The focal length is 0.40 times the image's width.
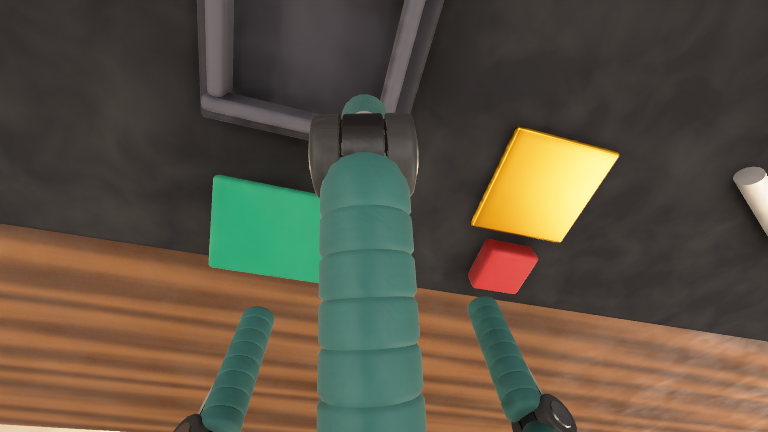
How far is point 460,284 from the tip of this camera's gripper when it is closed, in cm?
17.7

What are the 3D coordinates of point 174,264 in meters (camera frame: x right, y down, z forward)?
(-0.182, 0.042, 0.281)

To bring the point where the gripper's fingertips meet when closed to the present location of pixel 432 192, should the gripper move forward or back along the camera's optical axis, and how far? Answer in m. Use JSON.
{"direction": "forward", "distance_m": 0.104}

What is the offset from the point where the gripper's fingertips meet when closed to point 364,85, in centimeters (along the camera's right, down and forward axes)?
(-0.5, -9.2, 5.2)

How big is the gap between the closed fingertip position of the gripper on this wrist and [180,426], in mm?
82

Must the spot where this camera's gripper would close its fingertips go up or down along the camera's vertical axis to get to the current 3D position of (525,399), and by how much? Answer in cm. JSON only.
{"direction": "down", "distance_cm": 4.3}

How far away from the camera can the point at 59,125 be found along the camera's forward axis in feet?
0.644

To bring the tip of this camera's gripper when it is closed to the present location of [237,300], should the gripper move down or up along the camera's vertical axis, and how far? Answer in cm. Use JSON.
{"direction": "down", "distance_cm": 6.3}

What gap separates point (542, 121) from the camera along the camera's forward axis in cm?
21.1

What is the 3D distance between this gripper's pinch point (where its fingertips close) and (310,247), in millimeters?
94

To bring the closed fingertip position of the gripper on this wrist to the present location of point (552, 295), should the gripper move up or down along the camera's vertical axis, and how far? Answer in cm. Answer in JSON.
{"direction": "down", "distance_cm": 5.6}

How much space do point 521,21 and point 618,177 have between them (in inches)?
5.39

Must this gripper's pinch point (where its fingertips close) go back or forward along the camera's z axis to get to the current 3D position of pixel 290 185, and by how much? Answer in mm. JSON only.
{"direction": "forward", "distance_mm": 95}

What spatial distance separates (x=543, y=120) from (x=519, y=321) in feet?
0.741

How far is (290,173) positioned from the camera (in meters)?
0.221

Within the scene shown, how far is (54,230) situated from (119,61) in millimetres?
146

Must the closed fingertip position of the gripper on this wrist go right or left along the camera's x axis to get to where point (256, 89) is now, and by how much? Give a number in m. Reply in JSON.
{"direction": "left", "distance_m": 0.066}

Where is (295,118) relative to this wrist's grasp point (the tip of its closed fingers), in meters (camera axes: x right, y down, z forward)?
(-0.041, -0.069, 0.038)

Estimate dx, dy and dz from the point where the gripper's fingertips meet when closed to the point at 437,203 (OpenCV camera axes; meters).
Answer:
(0.045, -0.027, 0.109)

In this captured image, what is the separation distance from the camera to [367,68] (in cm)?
17.9
